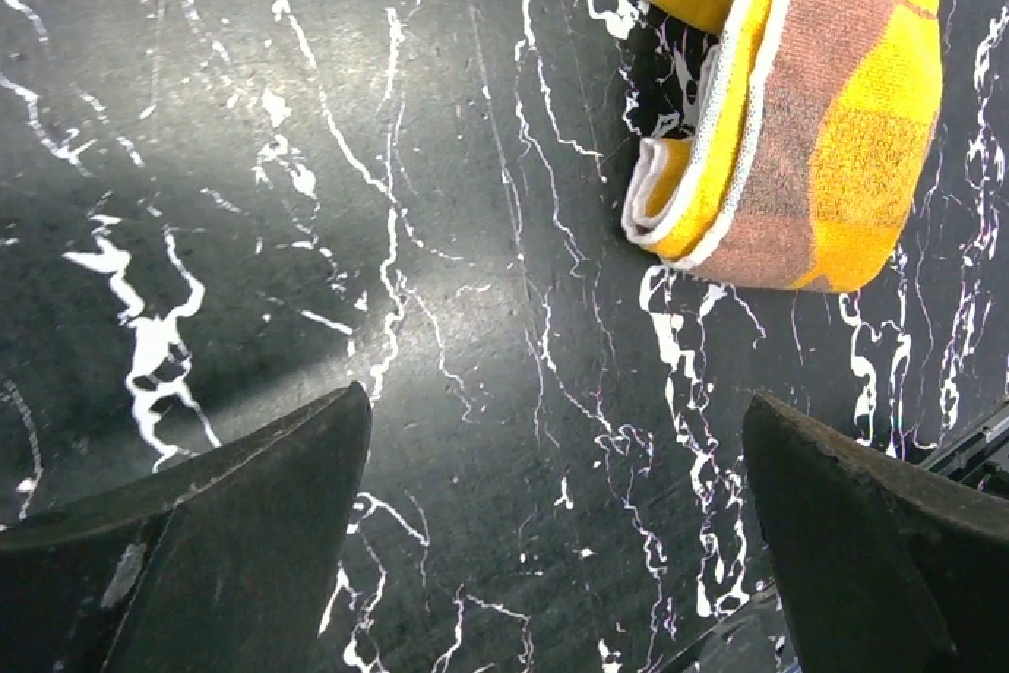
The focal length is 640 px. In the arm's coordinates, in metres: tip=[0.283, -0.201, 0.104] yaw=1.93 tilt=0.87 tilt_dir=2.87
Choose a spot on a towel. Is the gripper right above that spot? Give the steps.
Towel: pixel (800, 133)
Where the gripper would land: (411, 338)
Gap right in the image ~ 0.140 m
Gap up in the image ~ 0.072 m
Image right, in the arm's axes = (cos(yaw), sin(yaw)) = (cos(1.93), sin(1.93)) = (-0.352, 0.936)
Image up, in the arm's axes = (-sin(yaw), cos(yaw)) = (-0.936, -0.352)
Move = gap right * image right + gap up * image up = 0.140 * (-0.352, 0.936) + 0.072 * (-0.936, -0.352) = (-0.117, 0.106) m
New position = tip + move = (0.283, -0.201) + (-0.117, 0.106) = (0.166, -0.095) m
Length of the move = sqrt((-0.117)**2 + 0.106**2) = 0.158 m
Lined up (within 0.02 m)? 0.158 >= 0.02, so no
